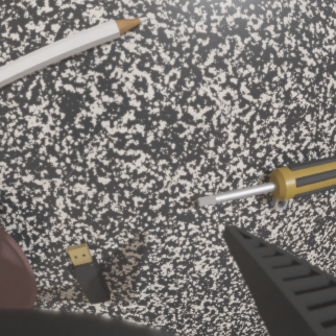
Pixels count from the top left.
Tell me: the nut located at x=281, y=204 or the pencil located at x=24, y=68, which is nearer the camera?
The pencil
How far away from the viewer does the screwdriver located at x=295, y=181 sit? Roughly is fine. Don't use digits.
Seventeen centimetres
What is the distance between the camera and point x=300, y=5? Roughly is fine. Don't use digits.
Fifteen centimetres
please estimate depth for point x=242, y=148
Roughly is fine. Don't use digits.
Eighteen centimetres
